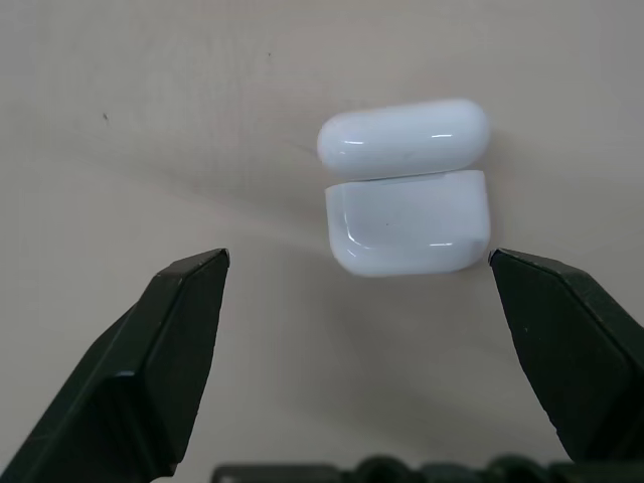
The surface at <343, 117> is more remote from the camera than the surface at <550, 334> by 1.4 in.
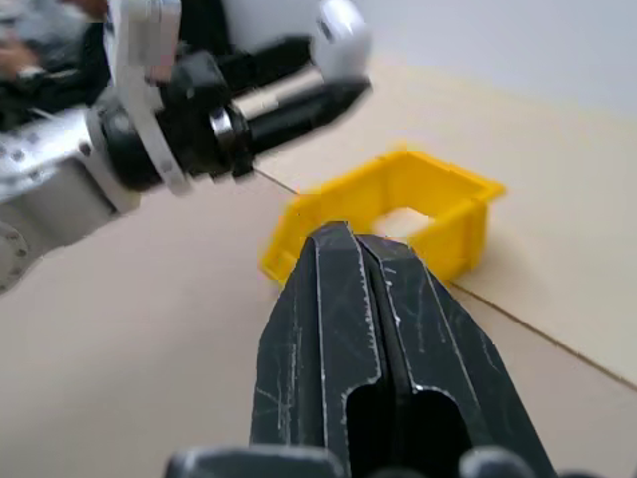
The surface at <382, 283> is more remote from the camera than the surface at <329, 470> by 1.1 in.
